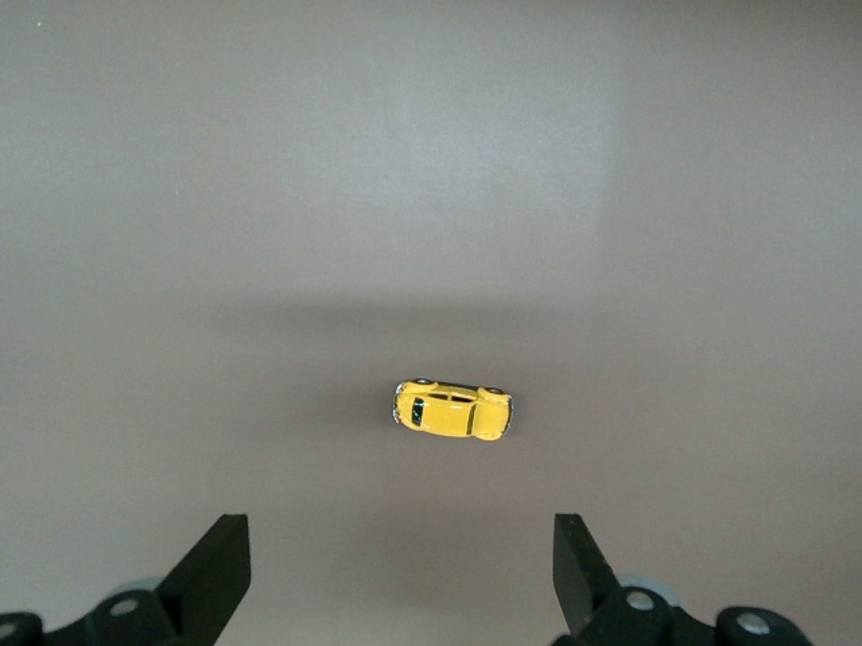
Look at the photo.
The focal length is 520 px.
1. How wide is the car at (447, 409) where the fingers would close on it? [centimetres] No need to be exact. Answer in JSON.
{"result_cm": 5}
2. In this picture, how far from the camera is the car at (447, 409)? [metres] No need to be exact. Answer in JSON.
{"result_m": 0.47}
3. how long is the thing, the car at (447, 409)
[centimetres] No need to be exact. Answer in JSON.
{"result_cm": 11}
